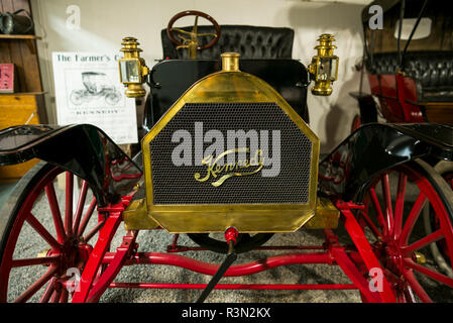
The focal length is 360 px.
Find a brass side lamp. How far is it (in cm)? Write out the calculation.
Position in the image: (324, 66)
Endpoints: (321, 95), (327, 33)
Apparent span = √((327 - 321)² + (95 - 33)²) = 62 px
True span ≈ 26.1 cm
Distance from the camera = focal length × true span / apparent span = 360 × 26.1 / 62 = 151.5 cm
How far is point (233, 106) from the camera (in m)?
1.179
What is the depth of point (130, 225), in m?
1.324
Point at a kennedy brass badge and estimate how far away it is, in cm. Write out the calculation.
Position in the image: (229, 167)
Endpoints: (194, 175), (263, 158)
Apparent span = √((263 - 194)² + (175 - 158)²) = 71 px
True span ≈ 25.3 cm
Distance from the camera = focal length × true span / apparent span = 360 × 25.3 / 71 = 128.3 cm
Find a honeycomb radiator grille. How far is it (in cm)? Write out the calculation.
Position in the image: (235, 185)
Endpoints: (152, 160), (310, 156)
Apparent span = √((310 - 152)² + (160 - 156)²) = 158 px
True span ≈ 55.9 cm
Distance from the camera = focal length × true span / apparent span = 360 × 55.9 / 158 = 127.4 cm
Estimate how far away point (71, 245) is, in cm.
153.3
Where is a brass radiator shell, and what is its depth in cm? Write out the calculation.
Position in the image: (226, 212)
Endpoints: (192, 232), (270, 87)
Apparent span = √((270 - 192)² + (232 - 87)²) = 165 px
True span ≈ 60.4 cm
Distance from the camera = focal length × true span / apparent span = 360 × 60.4 / 165 = 131.8 cm
